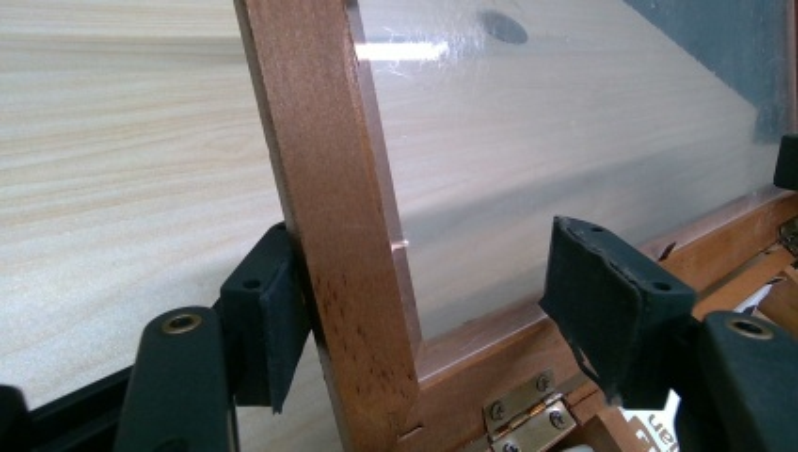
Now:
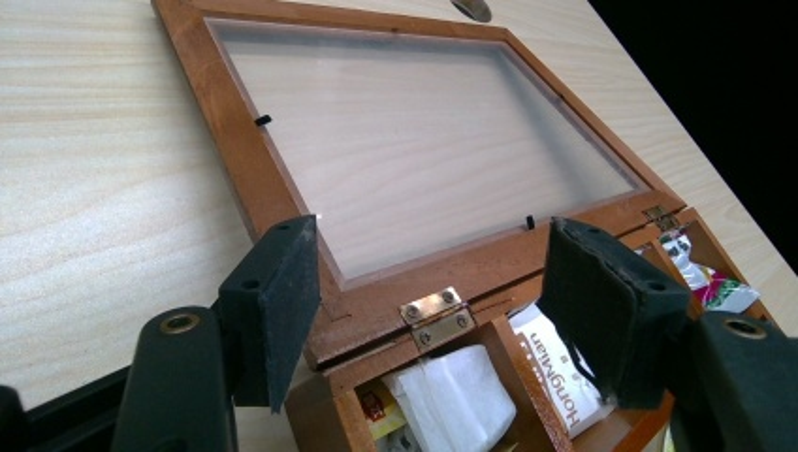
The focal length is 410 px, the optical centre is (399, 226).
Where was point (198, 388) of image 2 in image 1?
on the gripper
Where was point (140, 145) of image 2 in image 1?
[159, 229]
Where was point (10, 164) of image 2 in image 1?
[22, 269]
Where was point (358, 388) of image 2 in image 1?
out of view
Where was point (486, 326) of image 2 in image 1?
[591, 424]
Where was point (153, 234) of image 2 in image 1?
hidden
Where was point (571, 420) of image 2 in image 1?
out of view
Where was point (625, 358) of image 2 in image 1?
on the gripper
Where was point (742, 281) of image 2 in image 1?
out of view
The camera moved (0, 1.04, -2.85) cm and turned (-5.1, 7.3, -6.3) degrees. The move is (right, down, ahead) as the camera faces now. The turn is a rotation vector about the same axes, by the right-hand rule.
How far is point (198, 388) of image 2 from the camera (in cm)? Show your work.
Same point in image 1: it moves with the camera, so can't triangulate
Depth ≈ 5.2 cm
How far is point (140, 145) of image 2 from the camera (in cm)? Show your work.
Same point in image 1: (159, 229)
Lens distortion: small
Corrected for the turn = (159, 229) rotated by (5.1, -7.3, 6.3) degrees = (84, 159)
Parallax in x = 84 − 140 = -56 px
Pixels from centre = 84 − 399 = -315 px
Depth = (focal length × move right − pixels from centre × move ahead) / parallax = (410 × 0 − (-315) × (-2.85)) / (-56) = (0 − 897.75) / (-56) = -897.75 / (-56) = 16.0 cm
